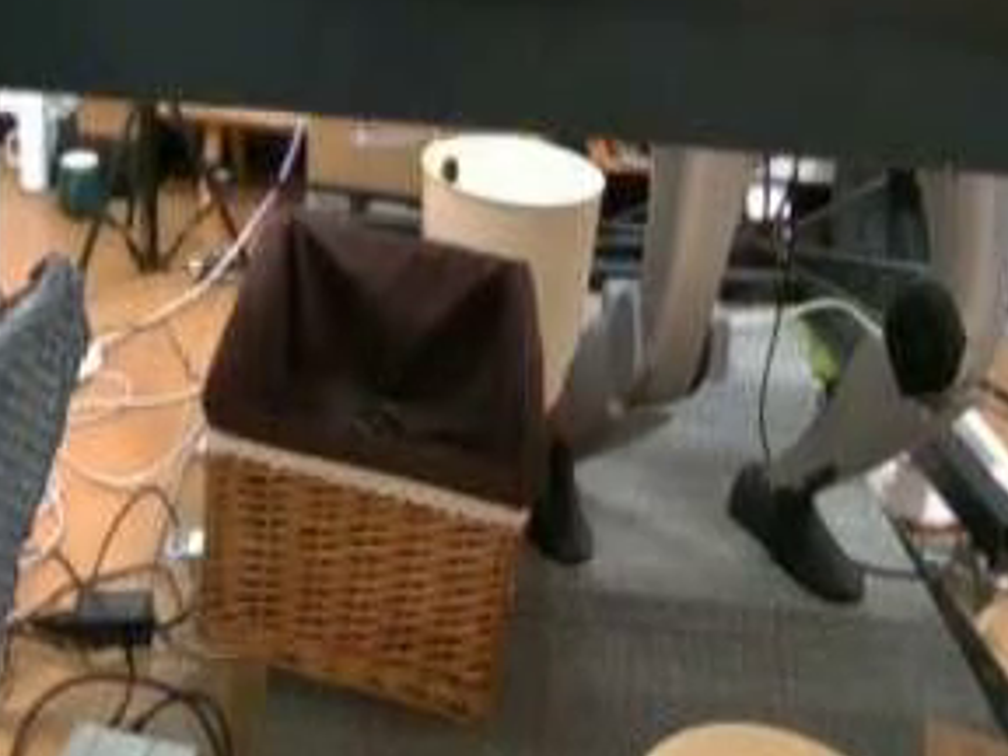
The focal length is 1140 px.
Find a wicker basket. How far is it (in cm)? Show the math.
Pixel: (365, 579)
Endpoints: (212, 544), (504, 617)
Span in the image = √((504 − 212)² + (617 − 544)²) = 301 px
Actual span ≈ 28.3 cm
Depth = focal length × actual span / span in the image = 1140 × 28.3 / 301 = 107.2 cm
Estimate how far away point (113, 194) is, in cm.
248.0
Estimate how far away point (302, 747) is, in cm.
108.5
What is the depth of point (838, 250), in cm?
214.4
